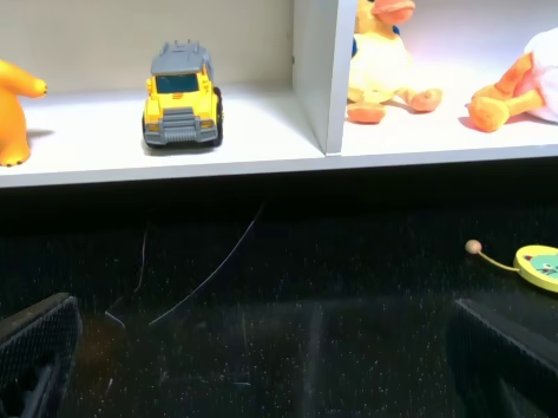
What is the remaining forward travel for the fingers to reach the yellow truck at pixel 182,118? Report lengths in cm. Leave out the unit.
21.0
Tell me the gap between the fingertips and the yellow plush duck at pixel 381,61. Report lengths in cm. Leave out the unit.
33.6
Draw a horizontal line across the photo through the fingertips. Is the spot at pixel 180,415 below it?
Yes.
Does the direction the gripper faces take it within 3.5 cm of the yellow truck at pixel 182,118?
No.
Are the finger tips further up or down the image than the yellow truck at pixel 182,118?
Down.
